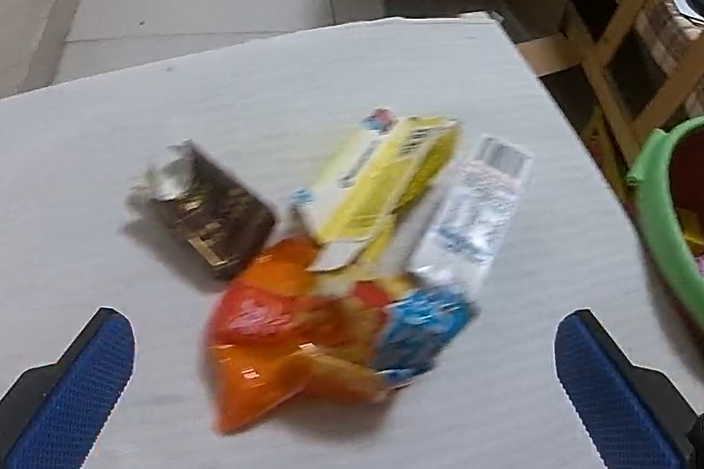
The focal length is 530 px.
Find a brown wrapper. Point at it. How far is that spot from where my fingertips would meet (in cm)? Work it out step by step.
Where the fingertips would meet: pixel (346, 307), depth: about 13.1 cm
Brown wrapper: pixel (200, 211), depth: about 29.7 cm
Ahead = object depth - fingertip depth = 29.7 - 13.1 = 16.6 cm
Right of the fingertips: about -8.5 cm
Down from the fingertips: about -1.1 cm
Total distance = sqrt(ahead^2 + right^2 + down^2) = sqrt(16.6^2 + (-8.5)^2 + (-1.1)^2) = 18.7 cm
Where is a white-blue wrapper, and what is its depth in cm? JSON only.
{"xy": [474, 220], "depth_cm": 27.4}
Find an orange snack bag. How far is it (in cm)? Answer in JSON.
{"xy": [277, 356], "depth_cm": 24.2}
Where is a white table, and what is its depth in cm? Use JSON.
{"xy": [4, 246], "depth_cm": 28.0}
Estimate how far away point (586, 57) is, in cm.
84.0
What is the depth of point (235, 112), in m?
0.36
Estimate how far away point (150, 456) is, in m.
0.23
